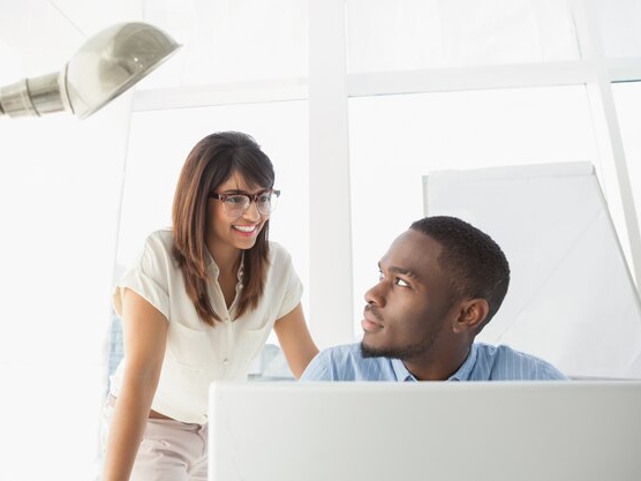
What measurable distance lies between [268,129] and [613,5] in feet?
5.76

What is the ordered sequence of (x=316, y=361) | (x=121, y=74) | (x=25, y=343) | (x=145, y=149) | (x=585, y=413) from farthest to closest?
(x=145, y=149)
(x=25, y=343)
(x=316, y=361)
(x=121, y=74)
(x=585, y=413)

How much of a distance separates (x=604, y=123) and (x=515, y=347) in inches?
42.8

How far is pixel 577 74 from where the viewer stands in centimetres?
234

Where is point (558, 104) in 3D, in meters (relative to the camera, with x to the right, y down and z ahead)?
(1.13, -0.65, 2.39)

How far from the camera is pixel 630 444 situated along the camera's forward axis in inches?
12.5

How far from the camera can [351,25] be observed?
2.54 metres

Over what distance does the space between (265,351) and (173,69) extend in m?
1.52

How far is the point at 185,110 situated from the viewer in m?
2.60

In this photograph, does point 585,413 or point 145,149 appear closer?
point 585,413

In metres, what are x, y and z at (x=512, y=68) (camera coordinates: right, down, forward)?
(0.89, -0.80, 2.35)

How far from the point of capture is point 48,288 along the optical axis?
1.85 m

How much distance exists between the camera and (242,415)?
1.07ft

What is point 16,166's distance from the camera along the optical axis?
166 cm

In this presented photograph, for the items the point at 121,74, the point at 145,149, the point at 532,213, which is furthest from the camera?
the point at 145,149

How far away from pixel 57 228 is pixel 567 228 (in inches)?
80.0

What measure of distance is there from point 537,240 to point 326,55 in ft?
4.21

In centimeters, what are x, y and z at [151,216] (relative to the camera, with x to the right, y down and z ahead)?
(-84, -12, 246)

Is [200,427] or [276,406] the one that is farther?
[200,427]

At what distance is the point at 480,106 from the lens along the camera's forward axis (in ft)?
7.87

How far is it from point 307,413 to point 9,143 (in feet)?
5.58

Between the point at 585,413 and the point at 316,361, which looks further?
the point at 316,361

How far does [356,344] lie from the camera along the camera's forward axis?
114 centimetres
